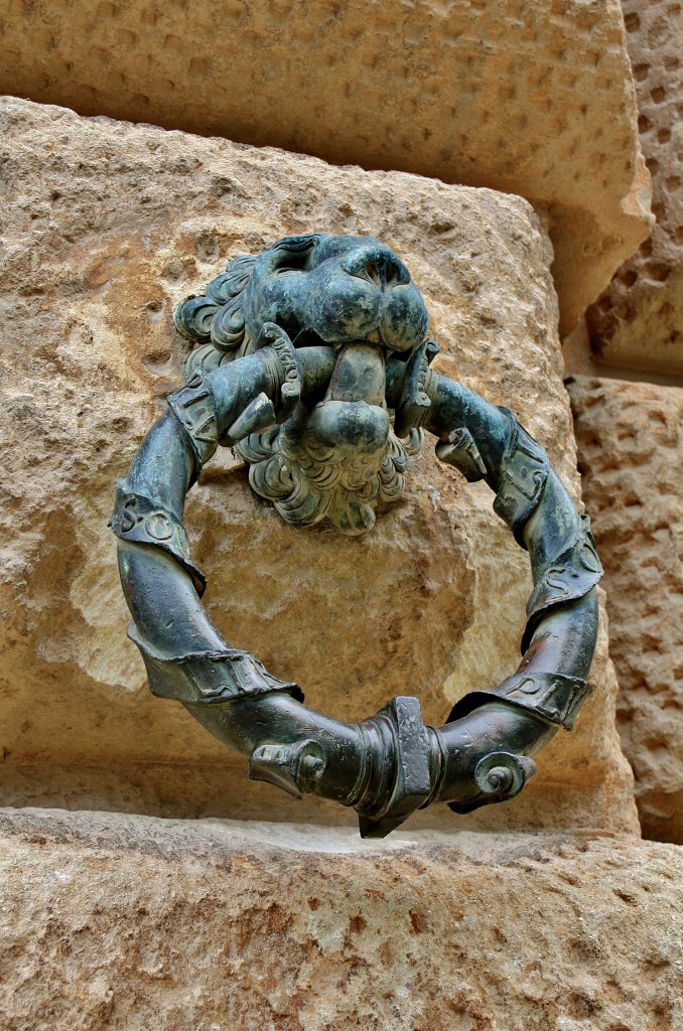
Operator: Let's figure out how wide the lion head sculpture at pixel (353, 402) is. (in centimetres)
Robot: Probably around 22.3 cm.
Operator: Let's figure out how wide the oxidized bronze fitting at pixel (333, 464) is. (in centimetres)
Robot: Probably around 39.8 cm.
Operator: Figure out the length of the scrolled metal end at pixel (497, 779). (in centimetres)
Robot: Maybe 7.7 cm.
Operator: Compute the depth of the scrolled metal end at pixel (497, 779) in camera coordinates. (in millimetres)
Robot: Looks like 1444 mm.
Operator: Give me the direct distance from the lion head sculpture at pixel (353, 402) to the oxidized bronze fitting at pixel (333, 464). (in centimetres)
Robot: About 7.9 cm apart.
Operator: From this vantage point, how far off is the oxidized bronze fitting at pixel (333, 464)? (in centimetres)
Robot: It's roughly 163.5 cm from the lens.
